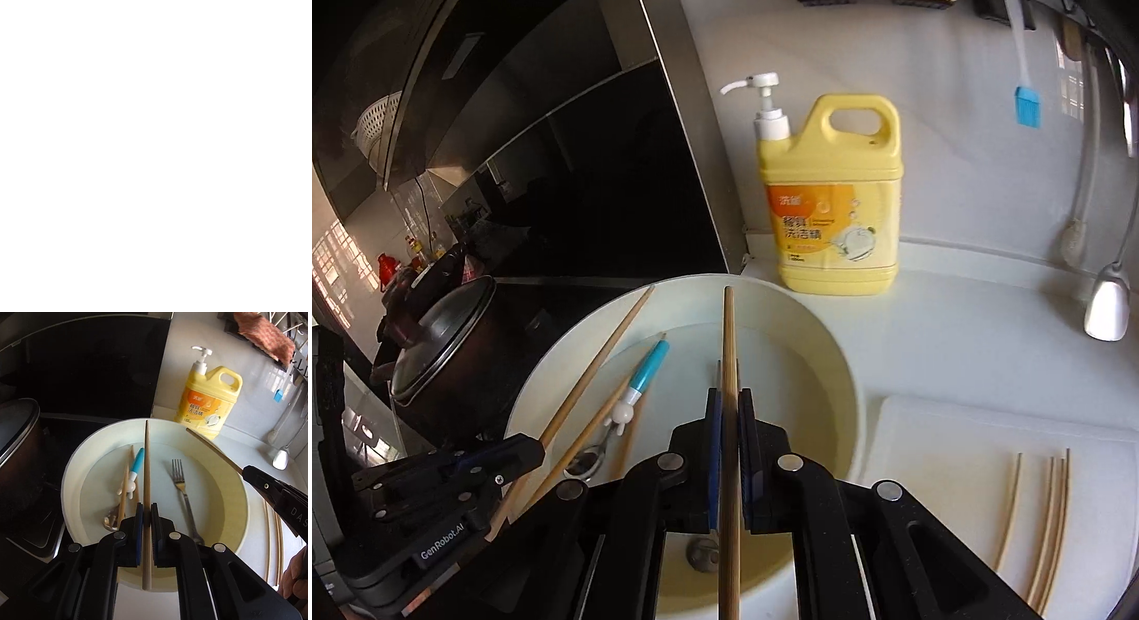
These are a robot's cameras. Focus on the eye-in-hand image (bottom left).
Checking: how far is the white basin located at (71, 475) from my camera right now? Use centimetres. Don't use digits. eighteen centimetres
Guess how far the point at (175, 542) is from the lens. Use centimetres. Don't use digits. seven centimetres
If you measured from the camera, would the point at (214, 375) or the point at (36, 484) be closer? the point at (36, 484)
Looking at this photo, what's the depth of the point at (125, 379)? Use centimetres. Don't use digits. twenty-nine centimetres
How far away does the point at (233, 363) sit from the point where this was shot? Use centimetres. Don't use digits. twenty-eight centimetres
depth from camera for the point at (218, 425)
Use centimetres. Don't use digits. thirty-six centimetres
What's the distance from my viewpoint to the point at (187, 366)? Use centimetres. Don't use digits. thirty-two centimetres
